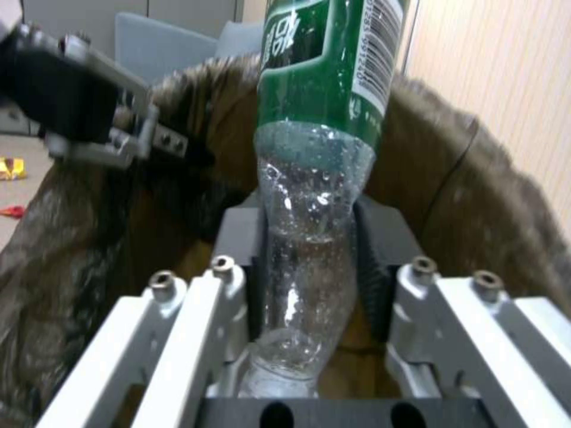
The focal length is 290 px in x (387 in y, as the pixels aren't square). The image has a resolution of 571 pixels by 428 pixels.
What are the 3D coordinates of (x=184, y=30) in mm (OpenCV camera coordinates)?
(-579, -791, 1639)

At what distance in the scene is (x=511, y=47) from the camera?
0.816m

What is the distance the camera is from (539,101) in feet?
2.551

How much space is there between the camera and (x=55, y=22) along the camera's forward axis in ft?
4.765

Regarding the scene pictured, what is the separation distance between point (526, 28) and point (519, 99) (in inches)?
5.53

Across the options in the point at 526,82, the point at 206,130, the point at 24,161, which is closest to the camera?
the point at 206,130

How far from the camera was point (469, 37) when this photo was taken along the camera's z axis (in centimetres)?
89.3

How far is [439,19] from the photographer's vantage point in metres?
0.956

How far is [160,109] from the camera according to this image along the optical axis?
18.2 centimetres

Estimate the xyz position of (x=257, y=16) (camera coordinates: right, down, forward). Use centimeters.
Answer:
(-17.8, -90.7, 175.4)

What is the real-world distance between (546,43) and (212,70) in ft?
3.169

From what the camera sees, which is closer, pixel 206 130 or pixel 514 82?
pixel 206 130

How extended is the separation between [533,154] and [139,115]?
0.988m

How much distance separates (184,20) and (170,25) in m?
0.192

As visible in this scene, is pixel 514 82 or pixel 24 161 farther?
pixel 24 161

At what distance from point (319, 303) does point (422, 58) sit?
3.594 ft

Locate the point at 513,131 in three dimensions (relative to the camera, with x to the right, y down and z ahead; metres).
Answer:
(0.645, -0.185, 0.825)

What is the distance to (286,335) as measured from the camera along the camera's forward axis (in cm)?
11.3

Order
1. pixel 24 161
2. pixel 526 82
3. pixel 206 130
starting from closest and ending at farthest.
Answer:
pixel 206 130, pixel 526 82, pixel 24 161

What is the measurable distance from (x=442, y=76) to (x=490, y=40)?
0.474 ft

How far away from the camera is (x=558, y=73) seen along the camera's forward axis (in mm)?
747

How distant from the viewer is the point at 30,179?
1074 millimetres

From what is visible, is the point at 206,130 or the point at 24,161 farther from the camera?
the point at 24,161
